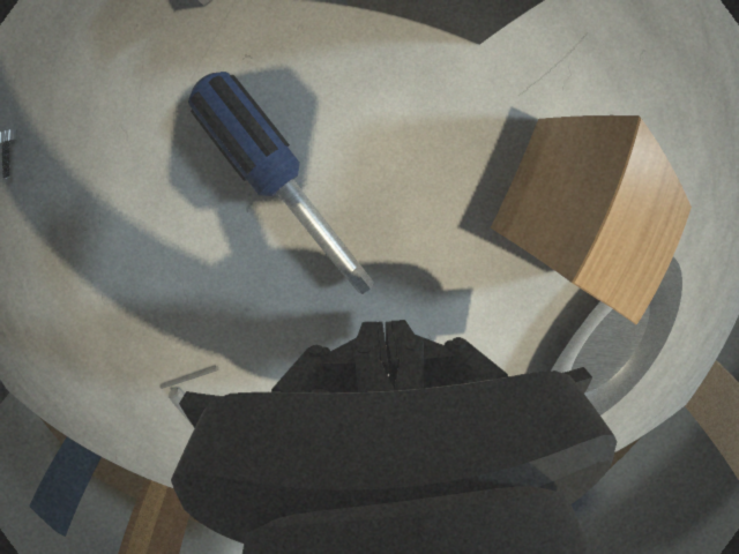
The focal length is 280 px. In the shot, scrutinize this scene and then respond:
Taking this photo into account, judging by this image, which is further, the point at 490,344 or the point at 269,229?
the point at 490,344

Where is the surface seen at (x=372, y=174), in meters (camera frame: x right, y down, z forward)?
(0.001, -0.036, 0.094)

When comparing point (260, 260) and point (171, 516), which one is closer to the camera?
point (260, 260)

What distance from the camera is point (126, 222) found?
92 millimetres

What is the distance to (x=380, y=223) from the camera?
0.102 m

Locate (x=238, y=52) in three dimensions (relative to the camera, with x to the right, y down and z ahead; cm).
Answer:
(-4.8, -8.2, 7.0)

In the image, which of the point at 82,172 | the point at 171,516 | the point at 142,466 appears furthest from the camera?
the point at 171,516

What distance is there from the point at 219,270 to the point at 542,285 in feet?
0.488

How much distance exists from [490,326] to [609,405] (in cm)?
17.9

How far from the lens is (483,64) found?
77 millimetres

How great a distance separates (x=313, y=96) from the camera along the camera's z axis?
3.19 inches

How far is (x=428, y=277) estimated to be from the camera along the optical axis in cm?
11.3

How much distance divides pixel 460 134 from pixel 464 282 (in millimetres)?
61

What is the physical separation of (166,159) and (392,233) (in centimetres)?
9.7

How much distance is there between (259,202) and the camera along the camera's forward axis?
0.096 meters

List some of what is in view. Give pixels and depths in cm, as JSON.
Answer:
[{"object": "plate", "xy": [622, 343], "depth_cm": 14.1}, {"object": "screwdriver", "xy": [266, 161], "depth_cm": 7.4}, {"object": "cube", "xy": [597, 207], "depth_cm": 5.4}]

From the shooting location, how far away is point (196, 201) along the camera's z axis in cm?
9.3

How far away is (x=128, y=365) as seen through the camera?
5.06 inches
